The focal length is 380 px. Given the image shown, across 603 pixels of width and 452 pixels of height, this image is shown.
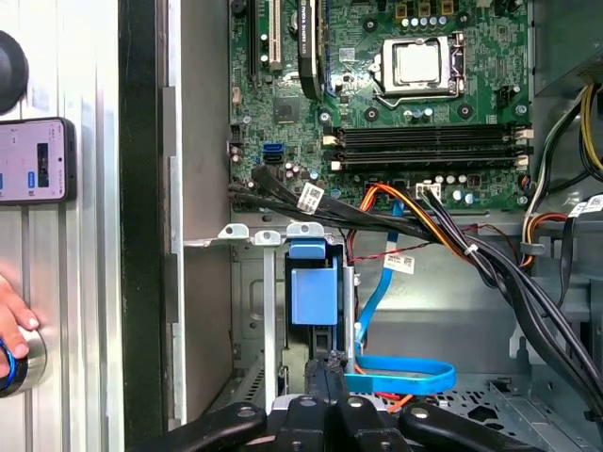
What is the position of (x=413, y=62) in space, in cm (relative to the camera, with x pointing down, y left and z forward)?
(-13.7, -9.1, 30.0)

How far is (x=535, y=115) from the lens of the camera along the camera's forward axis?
30.4 centimetres

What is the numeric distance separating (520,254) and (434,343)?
10.2 centimetres

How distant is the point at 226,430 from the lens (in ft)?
0.323

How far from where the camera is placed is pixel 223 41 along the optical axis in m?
0.308

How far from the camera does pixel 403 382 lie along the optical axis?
166mm

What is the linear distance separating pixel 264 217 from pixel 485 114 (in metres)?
0.200

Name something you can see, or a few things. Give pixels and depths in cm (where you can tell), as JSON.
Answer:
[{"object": "phone", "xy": [36, 160], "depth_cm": 34.4}, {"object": "blue bracket", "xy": [315, 295], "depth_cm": 17.2}, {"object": "blue ribbon cable", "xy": [400, 380]}]

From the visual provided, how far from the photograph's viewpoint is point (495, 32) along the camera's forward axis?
297 millimetres

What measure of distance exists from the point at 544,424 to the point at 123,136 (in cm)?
31.2

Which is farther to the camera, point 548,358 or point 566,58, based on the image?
point 566,58

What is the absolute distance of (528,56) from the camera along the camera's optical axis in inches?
11.74

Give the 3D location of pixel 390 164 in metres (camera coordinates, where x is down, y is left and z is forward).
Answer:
(-0.051, -0.069, 0.287)

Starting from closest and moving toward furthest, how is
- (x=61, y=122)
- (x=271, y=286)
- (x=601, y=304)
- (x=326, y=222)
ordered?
(x=271, y=286) < (x=326, y=222) < (x=601, y=304) < (x=61, y=122)

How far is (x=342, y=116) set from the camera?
0.309 m

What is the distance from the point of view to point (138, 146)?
164 millimetres

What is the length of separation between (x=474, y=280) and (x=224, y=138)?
242mm

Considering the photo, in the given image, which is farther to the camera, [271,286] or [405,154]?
[405,154]
